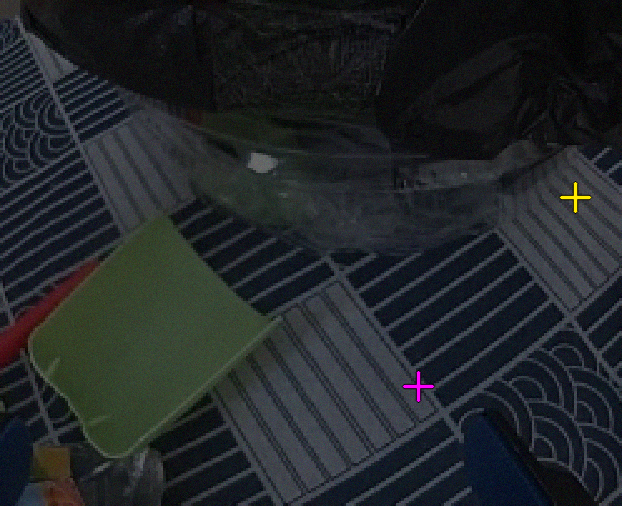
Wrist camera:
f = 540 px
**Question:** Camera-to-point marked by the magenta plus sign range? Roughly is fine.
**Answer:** About 21 cm

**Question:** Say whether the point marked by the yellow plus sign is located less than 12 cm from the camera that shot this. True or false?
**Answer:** False

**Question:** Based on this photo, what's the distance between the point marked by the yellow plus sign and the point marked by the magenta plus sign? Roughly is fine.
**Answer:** About 13 cm

